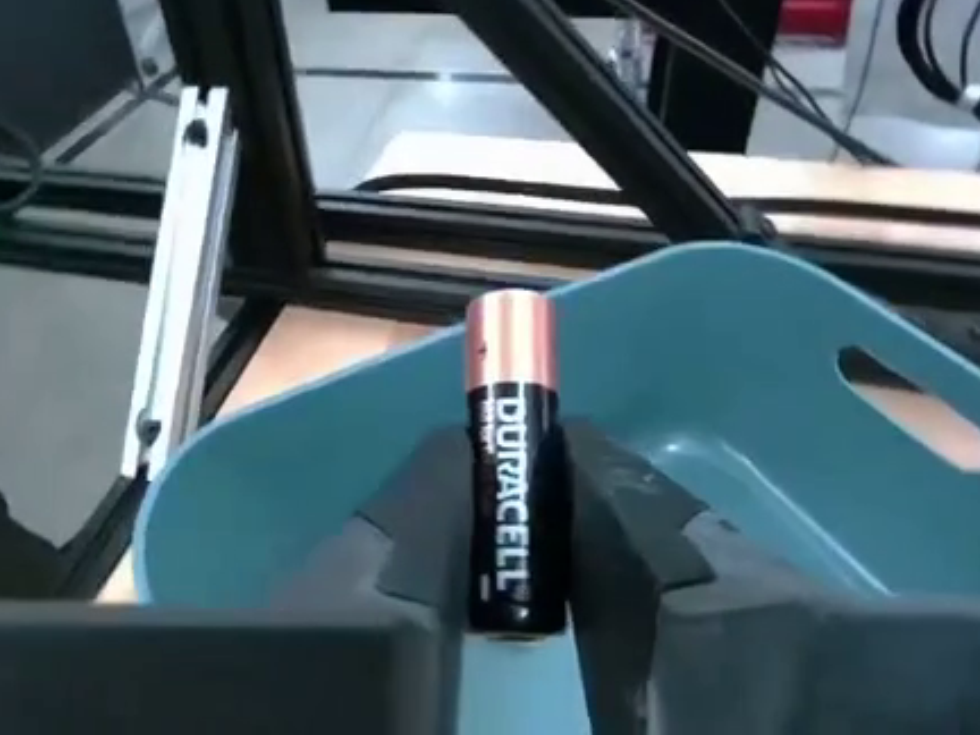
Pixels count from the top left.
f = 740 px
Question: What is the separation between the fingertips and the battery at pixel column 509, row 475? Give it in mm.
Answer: It measures 18 mm.

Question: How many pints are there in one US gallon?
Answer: There are 8 pints in one US gallon.

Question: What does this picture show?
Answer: It shows a gripper holding a Duracell battery over a teal plastic bin.

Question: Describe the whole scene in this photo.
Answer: A dark two-fingered gripper holds a black and copper Duracell battery above a teal plastic bin with a handle slot. Behind the bin are black metal frame bars, a silver metal bar leaning on the left, and some dark cables. Pale wood-coloured surfaces and a grey floor show in the background.

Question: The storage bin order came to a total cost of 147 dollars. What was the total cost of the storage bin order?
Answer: The total cost was 147 dollars.

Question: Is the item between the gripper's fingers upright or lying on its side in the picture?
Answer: It appears upright, with its copper-coloured end at the top.

